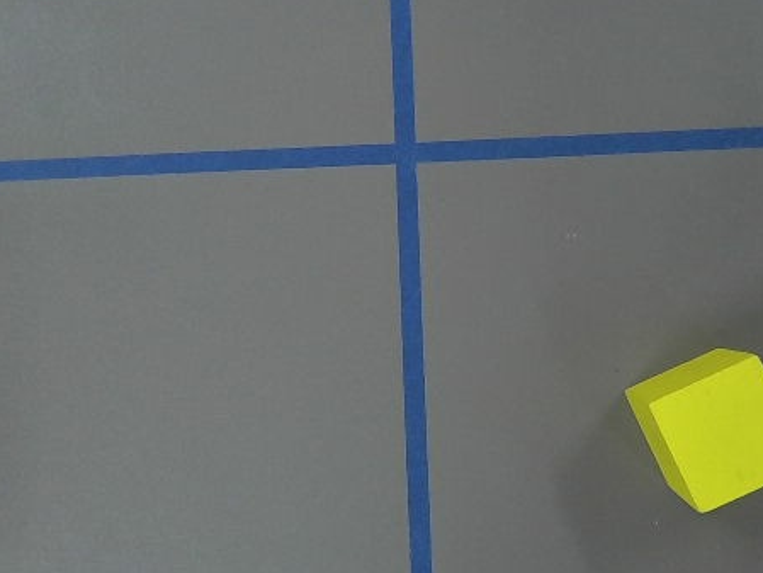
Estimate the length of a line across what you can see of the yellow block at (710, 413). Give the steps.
Physical size ≈ 6.0 cm
Endpoints: (686, 362), (747, 491)
Size in the image = sqrt((747 - 686)^2 + (491 - 362)^2) = 143 px
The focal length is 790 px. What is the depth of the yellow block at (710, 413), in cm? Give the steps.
Depth = focal length * physical size / size in the image = 790 * 6.0 / 143 = 33.1 cm
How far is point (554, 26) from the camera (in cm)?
38.1
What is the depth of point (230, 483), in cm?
37.3
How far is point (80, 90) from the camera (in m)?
0.39
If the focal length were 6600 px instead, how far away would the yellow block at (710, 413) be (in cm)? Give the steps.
Depth = focal length * physical size / size in the image = 6600 * 6.0 / 143 = 276.9 cm
